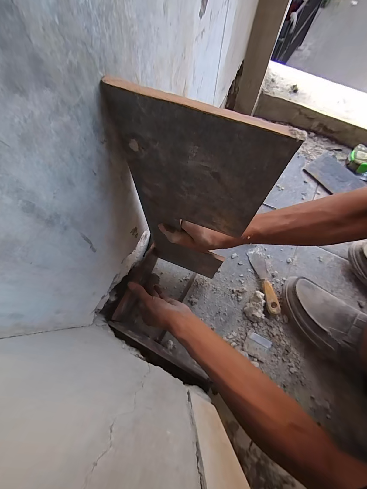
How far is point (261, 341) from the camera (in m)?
0.435
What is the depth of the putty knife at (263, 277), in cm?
47.9
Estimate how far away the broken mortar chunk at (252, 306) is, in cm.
45.8
